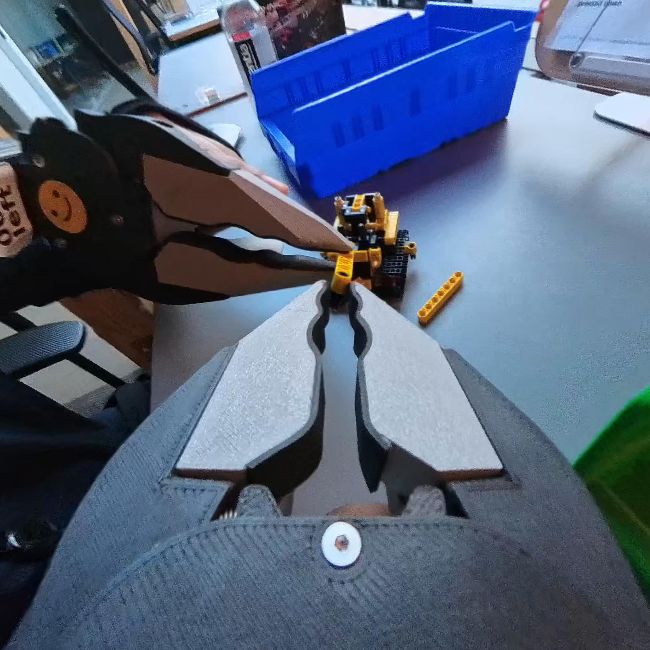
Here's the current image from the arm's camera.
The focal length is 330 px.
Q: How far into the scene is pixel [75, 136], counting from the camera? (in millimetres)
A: Roughly 149mm.
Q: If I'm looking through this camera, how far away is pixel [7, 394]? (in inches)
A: Roughly 12.7in.
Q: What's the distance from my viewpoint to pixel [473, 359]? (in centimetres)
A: Roughly 22.1cm.
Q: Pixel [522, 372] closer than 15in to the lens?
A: Yes.
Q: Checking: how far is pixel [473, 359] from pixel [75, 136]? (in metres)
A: Roughly 0.247m.
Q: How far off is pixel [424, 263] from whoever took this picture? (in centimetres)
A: Roughly 28.8cm.
